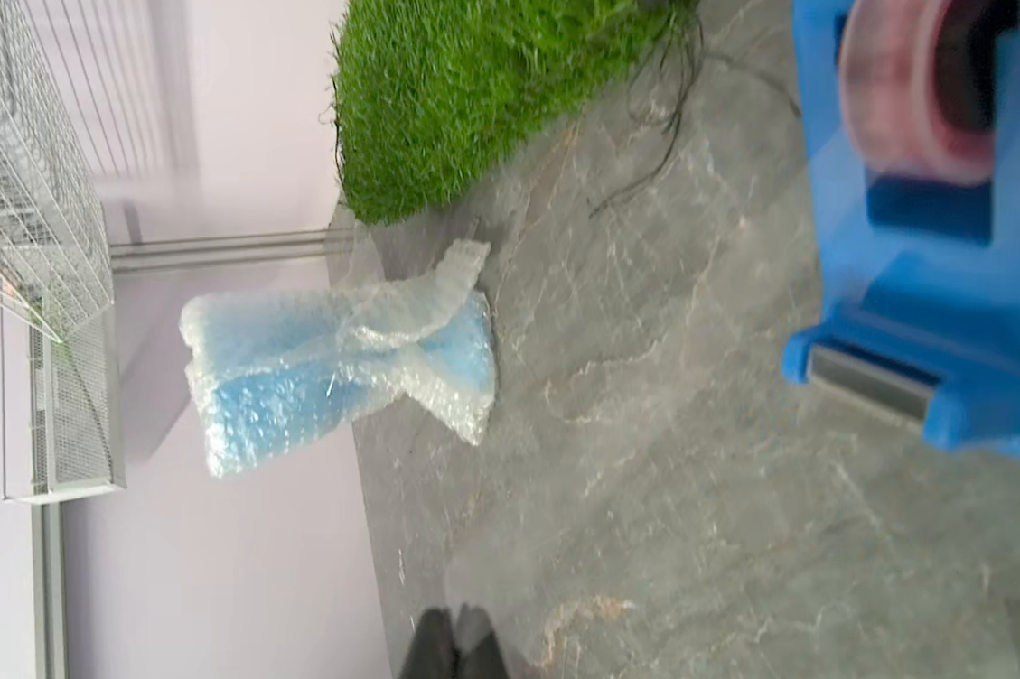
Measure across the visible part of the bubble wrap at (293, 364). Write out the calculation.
Real size ≈ 17.5 cm
Endpoints: (188, 378), (490, 339)
Apparent size = √((490 - 188)² + (378 - 339)²) = 305 px
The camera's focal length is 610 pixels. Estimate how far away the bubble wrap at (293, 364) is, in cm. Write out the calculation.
Distance = focal length × real size / apparent size = 610 × 17.5 / 305 = 35.0 cm
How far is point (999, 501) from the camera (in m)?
0.141
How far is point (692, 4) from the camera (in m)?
0.205
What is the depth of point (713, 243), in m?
0.213
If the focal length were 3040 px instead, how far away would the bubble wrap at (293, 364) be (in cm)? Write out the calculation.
Distance = focal length × real size / apparent size = 3040 × 17.5 / 305 = 174.4 cm
